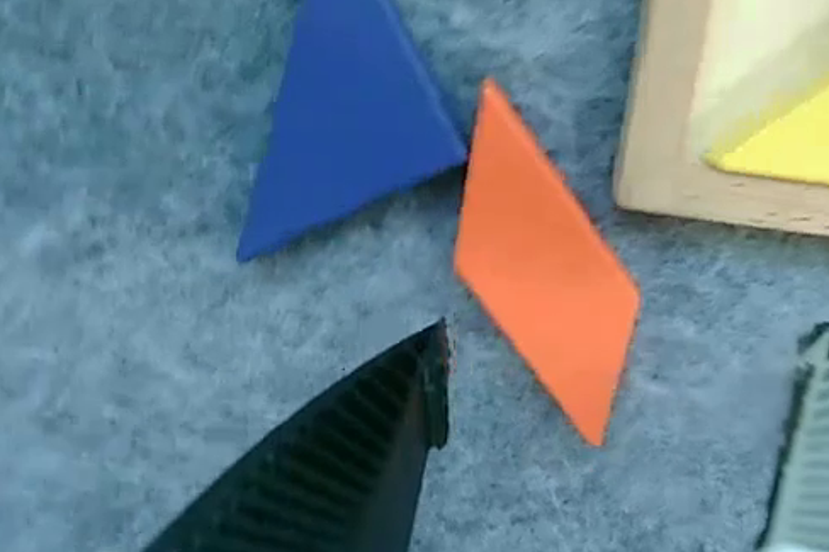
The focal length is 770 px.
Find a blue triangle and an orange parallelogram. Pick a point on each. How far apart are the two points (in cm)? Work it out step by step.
Blue triangle: pixel (366, 131), depth ≈ 13.3 cm
Orange parallelogram: pixel (539, 267), depth ≈ 13.9 cm
Difference across the image ≈ 3.9 cm
Depth difference = 13.9 - 13.3 = 0.6 cm
Total distance = √(difference across the image² + depth difference²) = √(3.9² + 0.6²) = 3.9 cm
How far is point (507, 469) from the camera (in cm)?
16.3
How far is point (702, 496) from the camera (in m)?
0.165
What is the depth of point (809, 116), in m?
0.129
